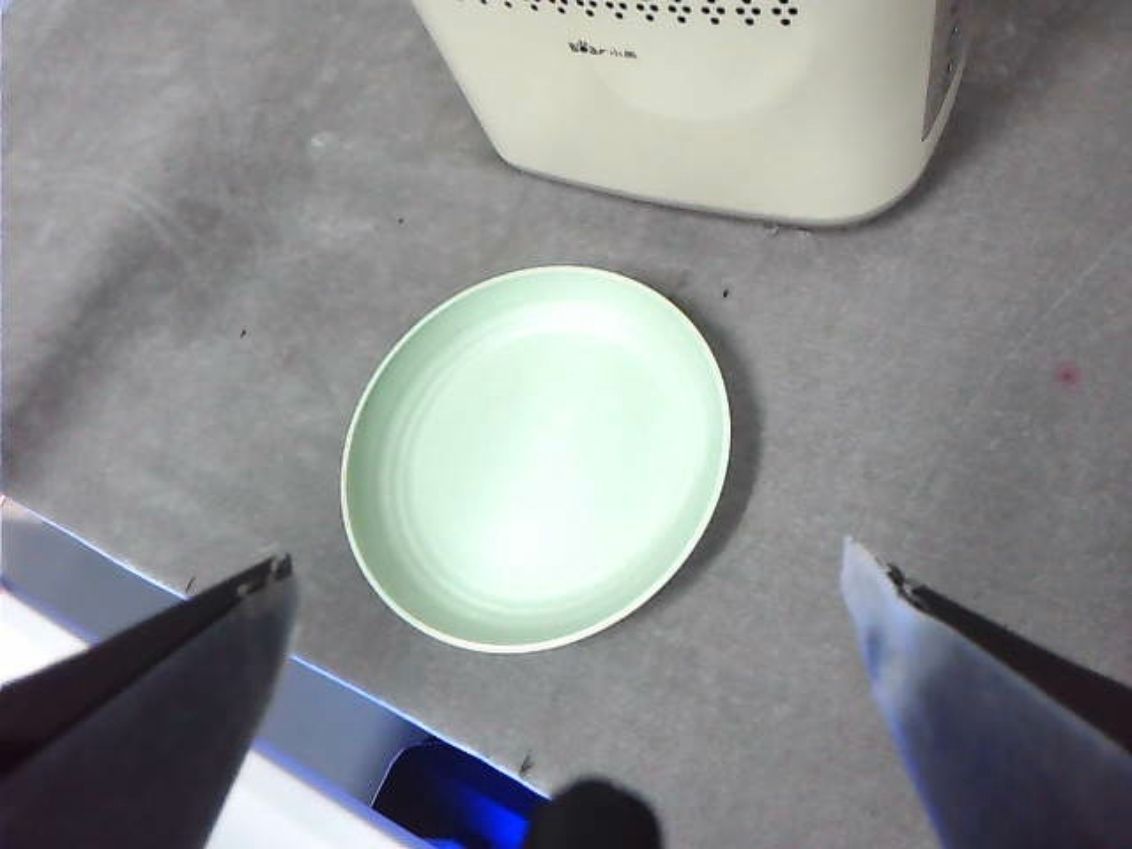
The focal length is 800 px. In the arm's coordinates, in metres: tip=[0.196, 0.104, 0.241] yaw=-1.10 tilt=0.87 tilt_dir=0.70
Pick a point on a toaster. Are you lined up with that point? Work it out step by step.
Toaster: at (784, 110)
Spot straight below the gripper: (719, 728)
Error right in the picture ~ 0.053 m
Error up in the picture ~ 0.224 m
Picture right, in the arm's axes = (cos(yaw), sin(yaw)) = (cos(-1.10), sin(-1.10)) = (0.454, -0.891)
Picture up, in the arm's axes = (-sin(yaw), cos(yaw)) = (0.891, 0.454)
Move = error right * picture right + error up * picture up = 0.053 * (0.454, -0.891) + 0.224 * (0.891, 0.454) = (0.224, 0.054) m
Goal = tip + move = (0.196, 0.104) + (0.224, 0.054) = (0.420, 0.158) m
Distance to move = sqrt(0.224**2 + 0.054**2) = 0.230 m
Lined up (within 0.02 m)? 0.230 >= 0.02, so no
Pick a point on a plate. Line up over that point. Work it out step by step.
Plate: at (540, 434)
Spot straight below the gripper: (719, 728)
Error right in the picture ~ -0.078 m
Error up in the picture ~ 0.140 m
Picture right, in the arm's axes = (cos(yaw), sin(yaw)) = (cos(-1.10), sin(-1.10)) = (0.454, -0.891)
Picture up, in the arm's axes = (-sin(yaw), cos(yaw)) = (0.891, 0.454)
Move = error right * picture right + error up * picture up = -0.078 * (0.454, -0.891) + 0.140 * (0.891, 0.454) = (0.089, 0.133) m
Goal = tip + move = (0.196, 0.104) + (0.089, 0.133) = (0.285, 0.237) m
Distance to move = sqrt(0.089**2 + 0.133**2) = 0.160 m
Already lined up (within 0.02 m)? 0.160 >= 0.02, so no
